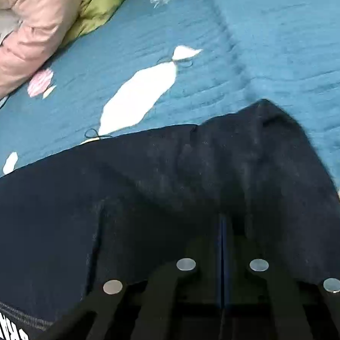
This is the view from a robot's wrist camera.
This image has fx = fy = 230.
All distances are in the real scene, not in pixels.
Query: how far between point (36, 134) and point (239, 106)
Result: 27.8 cm
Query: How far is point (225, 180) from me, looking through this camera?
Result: 13.5 cm
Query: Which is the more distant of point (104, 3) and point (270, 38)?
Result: point (104, 3)
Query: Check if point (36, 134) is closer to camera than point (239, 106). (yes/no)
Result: no
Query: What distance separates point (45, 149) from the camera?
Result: 27.0 cm
